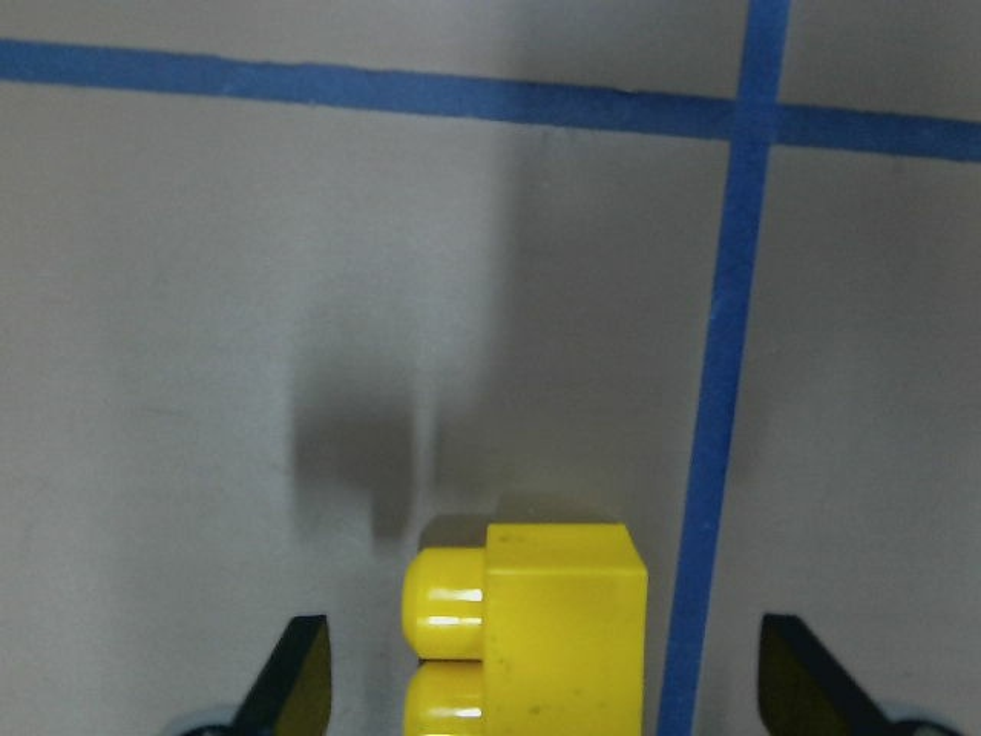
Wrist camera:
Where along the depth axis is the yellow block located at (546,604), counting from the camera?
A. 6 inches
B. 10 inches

A.

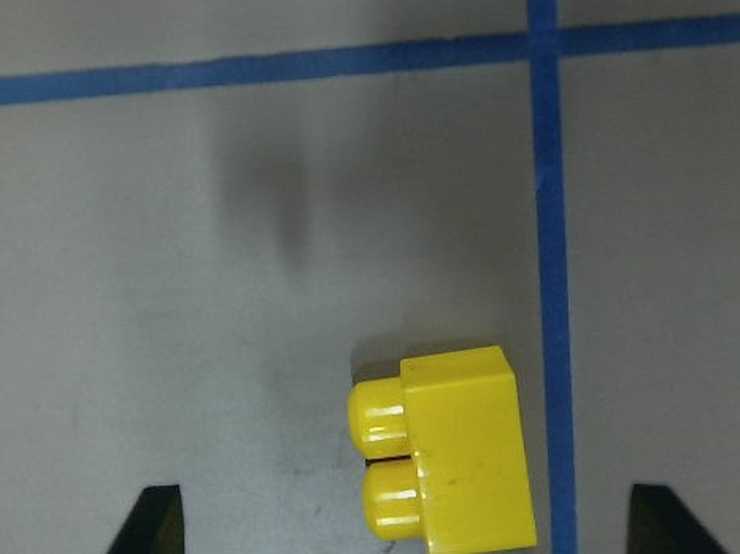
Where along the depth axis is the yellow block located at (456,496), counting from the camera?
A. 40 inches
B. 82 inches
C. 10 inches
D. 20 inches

C.

